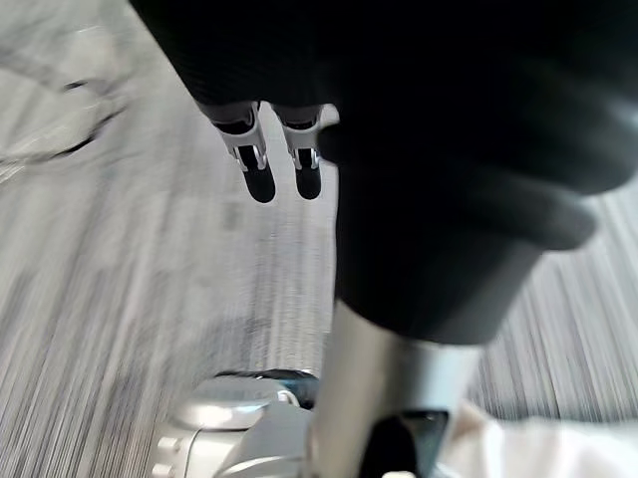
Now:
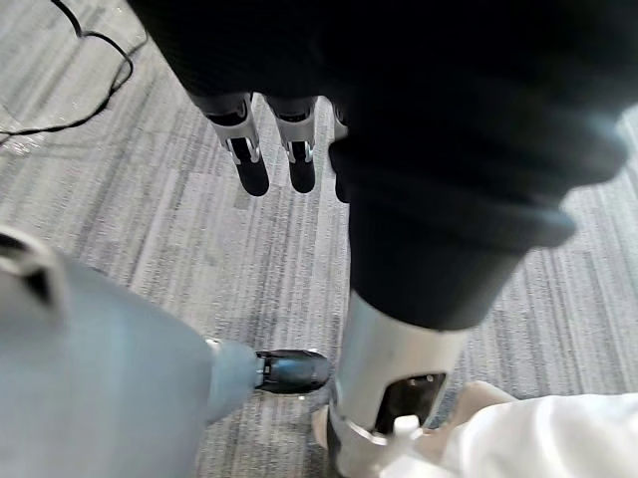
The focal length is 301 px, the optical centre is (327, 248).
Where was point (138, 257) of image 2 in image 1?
[129, 281]
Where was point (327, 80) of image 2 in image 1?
on the gripper
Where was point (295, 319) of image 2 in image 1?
[287, 338]
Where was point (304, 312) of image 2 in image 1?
[296, 331]
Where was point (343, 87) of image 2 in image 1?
on the gripper
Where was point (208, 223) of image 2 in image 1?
[200, 245]
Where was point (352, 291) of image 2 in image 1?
on the gripper
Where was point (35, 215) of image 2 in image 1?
[21, 240]
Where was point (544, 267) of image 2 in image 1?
hidden
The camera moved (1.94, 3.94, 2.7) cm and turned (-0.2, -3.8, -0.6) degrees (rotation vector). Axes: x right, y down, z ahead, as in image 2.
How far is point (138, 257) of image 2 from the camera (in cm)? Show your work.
Same point in image 1: (129, 281)
Lens distortion: small
Without the rotation = (129, 281) rotated by (0.2, 3.8, 0.6) degrees = (156, 277)
Shift in y = 277 - 257 = 20 px
Pixels from centre = 277 - 248 = 29 px
Depth = (focal length * move down - pixels from centre * move ahead) / shift = (301 * 3.94 - 29 * 2.7) / 20 = (1185.94 - 78.3) / 20 = 1107.64 / 20 = 55.4 cm
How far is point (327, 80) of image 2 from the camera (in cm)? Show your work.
Same point in image 1: it moves with the camera, so can't triangulate
Depth by eye ≈ 6.4 cm
